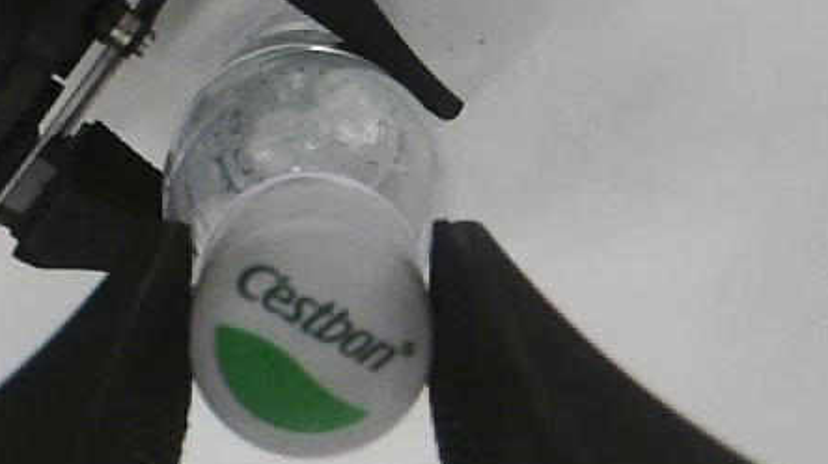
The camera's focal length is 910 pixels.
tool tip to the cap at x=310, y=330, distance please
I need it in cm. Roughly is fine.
1 centimetre
